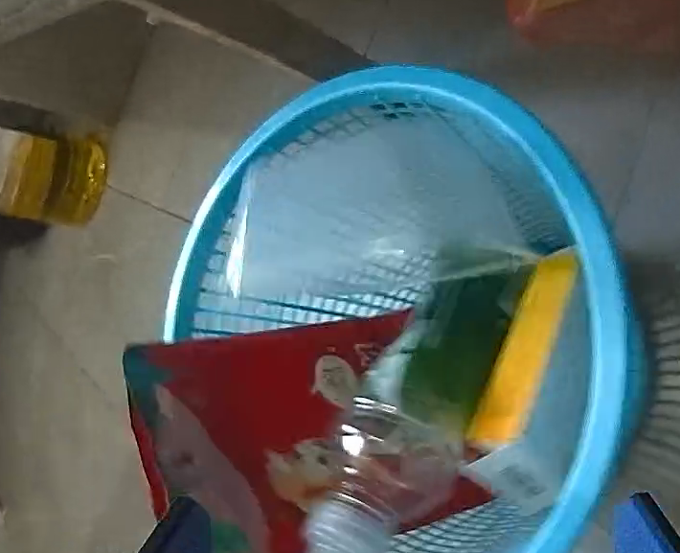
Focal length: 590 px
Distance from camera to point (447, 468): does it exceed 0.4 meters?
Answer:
No
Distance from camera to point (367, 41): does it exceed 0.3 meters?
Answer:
Yes
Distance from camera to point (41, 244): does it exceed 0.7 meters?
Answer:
Yes
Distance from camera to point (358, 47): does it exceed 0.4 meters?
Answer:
Yes
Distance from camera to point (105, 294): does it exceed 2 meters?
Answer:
No
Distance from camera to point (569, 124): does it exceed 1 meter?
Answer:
No
